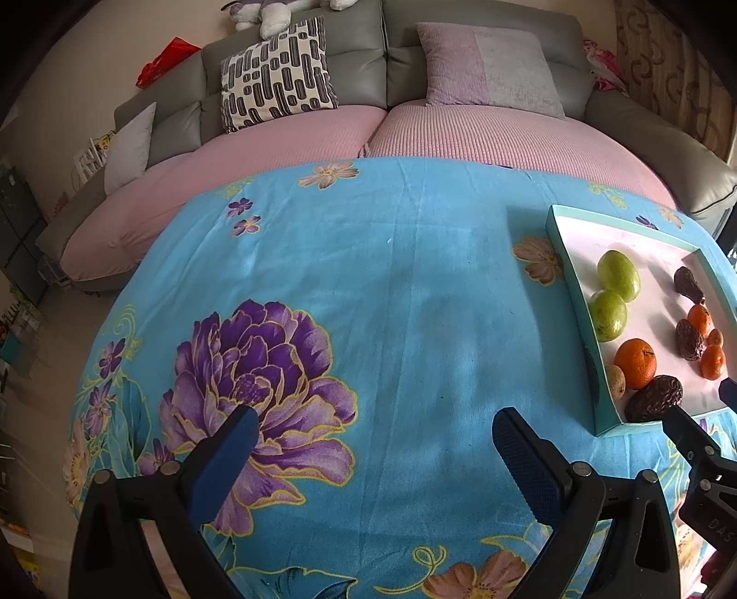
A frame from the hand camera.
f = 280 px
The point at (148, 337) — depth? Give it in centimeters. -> 23.0 cm
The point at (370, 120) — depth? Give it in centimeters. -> 63.2 cm
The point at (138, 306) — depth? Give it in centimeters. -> 25.9 cm
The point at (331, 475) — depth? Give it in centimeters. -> 15.6 cm
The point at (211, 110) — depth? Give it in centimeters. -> 76.0 cm
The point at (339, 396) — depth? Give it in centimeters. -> 18.5 cm
